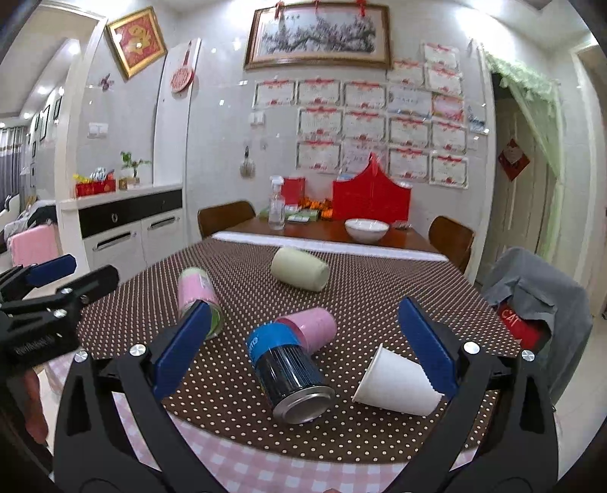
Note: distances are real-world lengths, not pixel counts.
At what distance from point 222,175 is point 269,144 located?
0.391 m

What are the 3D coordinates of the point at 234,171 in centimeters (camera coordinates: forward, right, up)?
(145.5, -46.3, 41.2)

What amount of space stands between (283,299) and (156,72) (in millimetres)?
2004

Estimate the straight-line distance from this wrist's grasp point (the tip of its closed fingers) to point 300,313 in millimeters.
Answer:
186

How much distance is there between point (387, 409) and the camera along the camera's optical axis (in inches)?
7.38

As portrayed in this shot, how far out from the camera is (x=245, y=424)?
176 millimetres

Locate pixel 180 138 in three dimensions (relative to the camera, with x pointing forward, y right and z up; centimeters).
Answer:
(143.9, -91.6, 69.8)

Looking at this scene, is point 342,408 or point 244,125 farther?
point 244,125

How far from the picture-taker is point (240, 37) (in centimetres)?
118.7

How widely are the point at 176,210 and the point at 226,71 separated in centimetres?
105.1

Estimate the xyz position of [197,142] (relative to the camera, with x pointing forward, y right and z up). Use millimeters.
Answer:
(1450, -761, 649)

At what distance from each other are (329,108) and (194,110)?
971mm

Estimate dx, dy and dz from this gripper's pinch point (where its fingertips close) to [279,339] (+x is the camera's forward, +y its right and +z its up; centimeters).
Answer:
(10.9, -2.9, -7.9)

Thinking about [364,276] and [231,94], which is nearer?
[364,276]

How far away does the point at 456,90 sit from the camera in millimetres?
1050

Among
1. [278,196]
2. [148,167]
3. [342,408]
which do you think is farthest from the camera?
[148,167]

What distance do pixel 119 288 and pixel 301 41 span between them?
5.294 feet

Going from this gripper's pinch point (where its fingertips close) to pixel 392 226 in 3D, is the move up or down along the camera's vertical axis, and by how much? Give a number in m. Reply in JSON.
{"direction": "up", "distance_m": 0.074}

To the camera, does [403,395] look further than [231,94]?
No

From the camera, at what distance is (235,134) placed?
1391mm

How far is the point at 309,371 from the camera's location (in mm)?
199

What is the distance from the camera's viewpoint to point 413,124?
3.891 feet

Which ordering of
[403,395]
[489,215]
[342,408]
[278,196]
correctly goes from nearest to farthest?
[403,395] < [342,408] < [278,196] < [489,215]

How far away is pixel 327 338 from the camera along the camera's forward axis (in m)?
0.291

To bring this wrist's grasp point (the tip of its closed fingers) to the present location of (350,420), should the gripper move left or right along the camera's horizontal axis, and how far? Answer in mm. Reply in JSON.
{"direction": "right", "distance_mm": 47}

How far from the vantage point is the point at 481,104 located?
1033mm

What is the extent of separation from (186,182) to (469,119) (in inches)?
78.97
